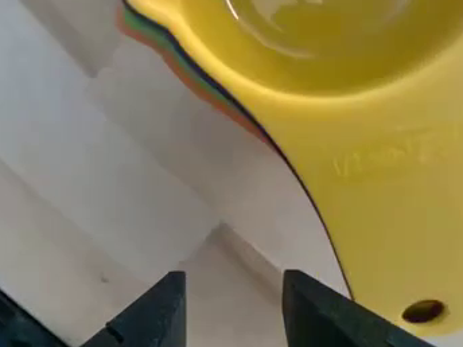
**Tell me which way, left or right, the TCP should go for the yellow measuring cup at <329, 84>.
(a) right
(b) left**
a

